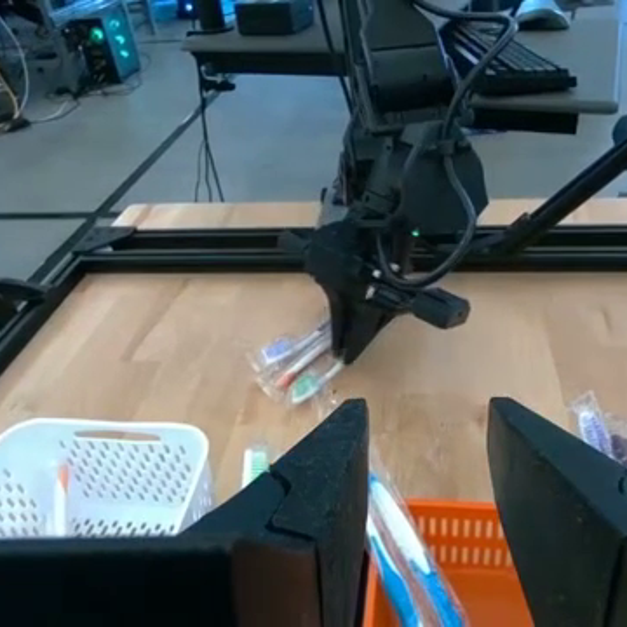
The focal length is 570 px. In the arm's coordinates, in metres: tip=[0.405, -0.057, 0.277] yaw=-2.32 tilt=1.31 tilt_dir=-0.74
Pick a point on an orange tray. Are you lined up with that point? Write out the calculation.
Orange tray: at (458, 525)
Going straight down, the gripper lands: below the picture
Gap right in the picture ≈ 0.035 m
Gap up in the picture ≈ 0.134 m
Picture right, in the arm's axes = (cos(yaw), sin(yaw)) = (cos(-2.32), sin(-2.32)) = (-0.681, -0.732)
Picture up, in the arm's axes = (-sin(yaw), cos(yaw)) = (0.732, -0.681)
Move = gap right · picture right + gap up · picture up = 0.035 · (-0.681, -0.732) + 0.134 · (0.732, -0.681) = (0.074, -0.117) m
New position = tip + move = (0.405, -0.057) + (0.074, -0.117) = (0.479, -0.174) m
Length of the move = √(0.074² + (-0.117)²) = 0.138 m
Lined up (within 0.02 m)? 0.138 ≥ 0.02, so no
